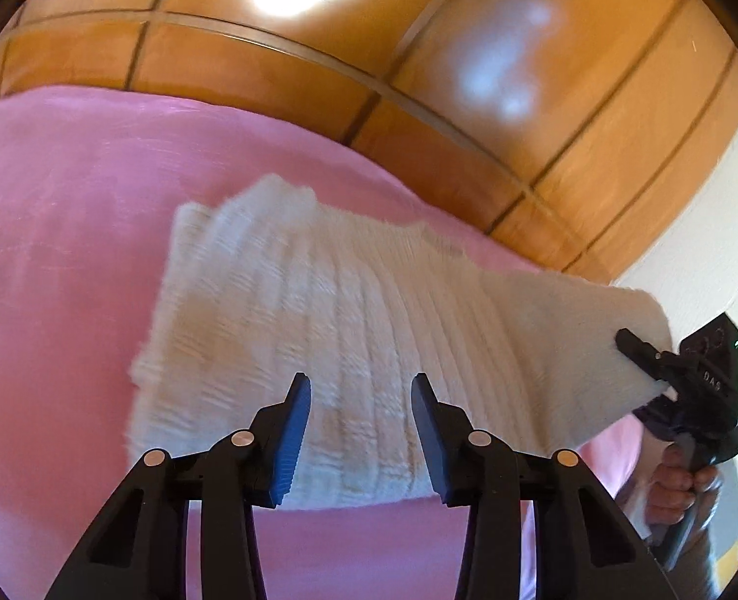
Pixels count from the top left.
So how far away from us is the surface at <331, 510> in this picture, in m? about 0.126 m
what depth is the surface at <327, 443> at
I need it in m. about 0.131 m
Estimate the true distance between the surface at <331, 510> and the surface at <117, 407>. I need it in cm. about 12.1 cm
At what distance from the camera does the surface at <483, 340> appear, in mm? about 243 mm
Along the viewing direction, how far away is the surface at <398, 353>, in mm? about 186 mm
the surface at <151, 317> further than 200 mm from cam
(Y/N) N
